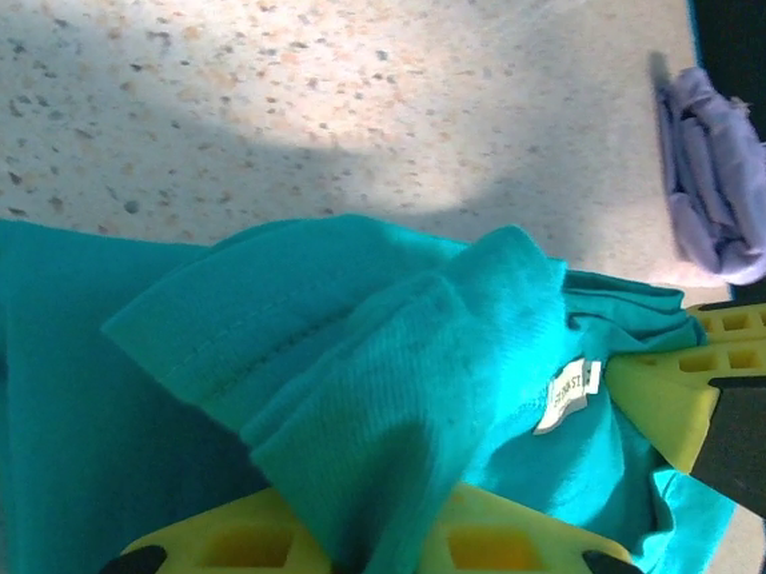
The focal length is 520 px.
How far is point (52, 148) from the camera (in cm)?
10.7
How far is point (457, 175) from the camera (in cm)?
20.9
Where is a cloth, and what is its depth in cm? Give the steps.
Position in the image: (714, 154)
Edges: (705, 72), (730, 281)
Size in pixels = sqrt((730 - 705)^2 + (281 - 72)^2) = 210 px
Actual size ≈ 16.8 cm
Distance = focal length * actual size / size in pixels = 520 * 16.8 / 210 = 41.6 cm
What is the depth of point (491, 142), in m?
0.231
